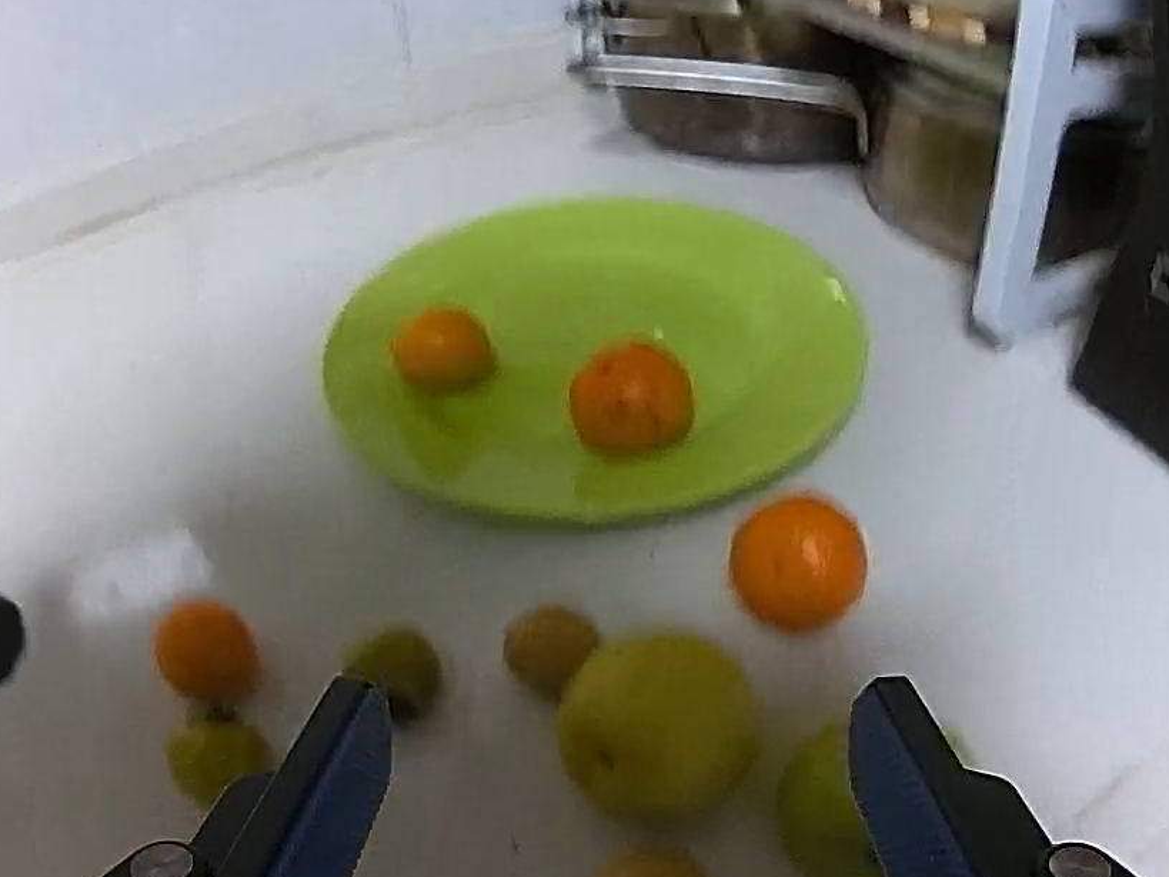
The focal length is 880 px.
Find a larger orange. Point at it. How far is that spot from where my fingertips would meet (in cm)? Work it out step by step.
Where the fingertips would meet: at (627, 694), depth ~ 12.9 cm
Larger orange: at (801, 556), depth ~ 24.1 cm
Ahead = object depth - fingertip depth = 24.1 - 12.9 = 11.2 cm
Right of the fingertips ~ 4.9 cm
Down from the fingertips ~ -0.7 cm
Distance = sqrt(ahead**2 + right**2 + down**2) = sqrt(11.2**2 + 4.9**2 + (-0.7)**2) = 12.2 cm
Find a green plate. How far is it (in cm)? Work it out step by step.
Pixel: (768, 337)
Edge pixels: (324, 361), (864, 361)
Apparent span = 864 - 324 = 540 px
Actual span ~ 21.6 cm
Distance = focal length * actual span / apparent span = 880 * 21.6 / 540 = 35.2 cm
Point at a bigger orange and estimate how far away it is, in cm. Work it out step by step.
Pixel: (634, 394)
Edge pixels: (568, 408), (691, 387)
Apparent span = sqrt((691 - 568)**2 + (408 - 387)**2) = 125 px
Actual span ~ 4.2 cm
Distance = focal length * actual span / apparent span = 880 * 4.2 / 125 = 29.6 cm
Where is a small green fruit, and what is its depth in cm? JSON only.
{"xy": [817, 814], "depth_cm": 18.2}
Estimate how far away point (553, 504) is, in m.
0.281
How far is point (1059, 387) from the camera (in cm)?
34.4
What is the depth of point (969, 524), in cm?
29.0
